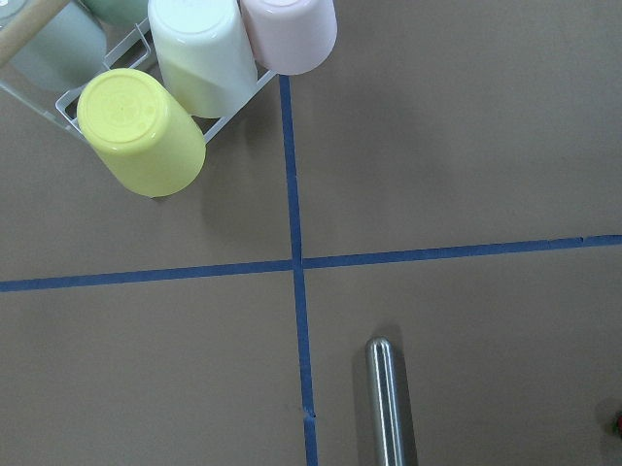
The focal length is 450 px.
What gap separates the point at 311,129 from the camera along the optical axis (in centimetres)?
43.6

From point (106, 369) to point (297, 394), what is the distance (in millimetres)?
176

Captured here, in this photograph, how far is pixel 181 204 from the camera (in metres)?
0.430

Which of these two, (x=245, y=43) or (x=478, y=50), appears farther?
(x=478, y=50)

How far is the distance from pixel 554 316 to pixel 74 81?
45.7 cm

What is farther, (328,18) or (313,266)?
(313,266)

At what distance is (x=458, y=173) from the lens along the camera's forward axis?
16.84 inches

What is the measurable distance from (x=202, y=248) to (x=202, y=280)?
0.030 metres

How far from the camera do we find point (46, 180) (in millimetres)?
436

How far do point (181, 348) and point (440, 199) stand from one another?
0.277 metres

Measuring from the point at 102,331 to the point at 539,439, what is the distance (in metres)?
0.404

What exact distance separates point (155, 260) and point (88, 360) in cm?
10.8

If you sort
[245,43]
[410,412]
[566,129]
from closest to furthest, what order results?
[245,43], [410,412], [566,129]

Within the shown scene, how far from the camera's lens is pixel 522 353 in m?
0.405

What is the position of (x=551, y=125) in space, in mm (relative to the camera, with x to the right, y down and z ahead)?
(229, -105, 432)

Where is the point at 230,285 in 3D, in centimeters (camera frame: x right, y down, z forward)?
(-7.5, 4.7, 41.9)

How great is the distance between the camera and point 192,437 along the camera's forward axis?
0.402m

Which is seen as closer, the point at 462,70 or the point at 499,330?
the point at 499,330

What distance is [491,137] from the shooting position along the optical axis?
1.416ft

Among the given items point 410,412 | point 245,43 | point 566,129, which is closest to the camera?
point 245,43

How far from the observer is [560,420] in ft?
1.303

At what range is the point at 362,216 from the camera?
0.425m

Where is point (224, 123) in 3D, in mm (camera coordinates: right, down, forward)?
(-84, -108, 435)
